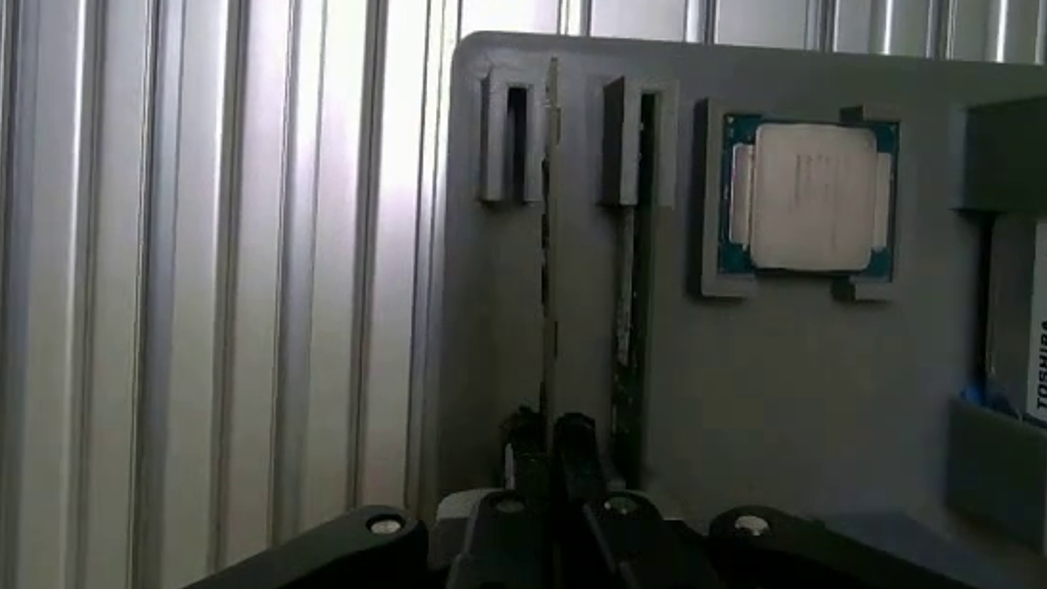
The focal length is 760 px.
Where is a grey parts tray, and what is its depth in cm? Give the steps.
Position in the image: (797, 396)
Endpoints: (444, 268), (977, 301)
Size in the image = sqrt((977 - 444)^2 + (301 - 268)^2) = 534 px
Real size ≈ 16.5 cm
Distance = focal length * real size / size in the image = 760 * 16.5 / 534 = 23.5 cm
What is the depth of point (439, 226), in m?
0.225
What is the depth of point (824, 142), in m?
0.212
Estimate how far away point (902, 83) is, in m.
0.229
